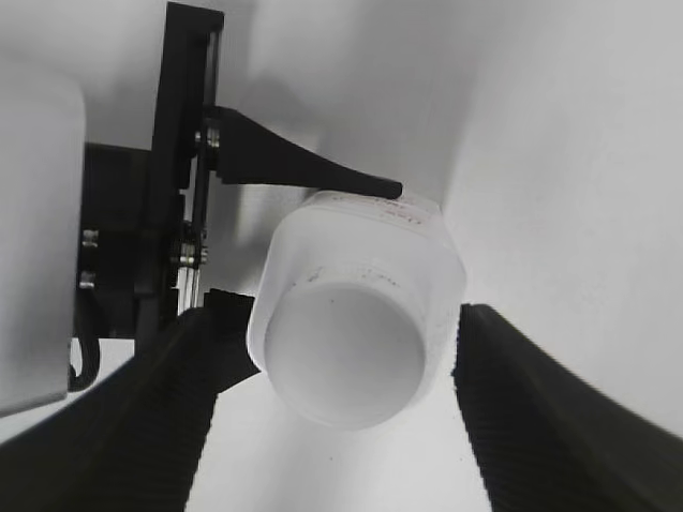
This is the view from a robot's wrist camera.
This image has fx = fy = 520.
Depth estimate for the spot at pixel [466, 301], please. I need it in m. Roughly 0.246 metres.
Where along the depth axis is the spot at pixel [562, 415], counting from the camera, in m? Roughly 0.076 metres.
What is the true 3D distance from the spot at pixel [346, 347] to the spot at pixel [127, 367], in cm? Roughly 4.7 centimetres.
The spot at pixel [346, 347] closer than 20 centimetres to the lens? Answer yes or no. Yes.
